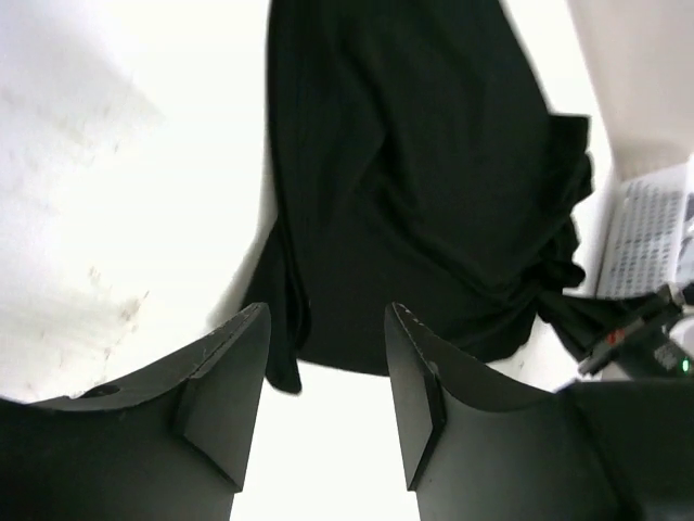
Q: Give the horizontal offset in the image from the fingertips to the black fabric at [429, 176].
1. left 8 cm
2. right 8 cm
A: 2.
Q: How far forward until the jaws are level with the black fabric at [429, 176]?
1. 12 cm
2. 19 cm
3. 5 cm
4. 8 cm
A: 2.
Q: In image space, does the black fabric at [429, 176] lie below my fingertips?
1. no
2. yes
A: 1.
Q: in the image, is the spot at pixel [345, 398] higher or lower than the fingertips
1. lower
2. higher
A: 1.
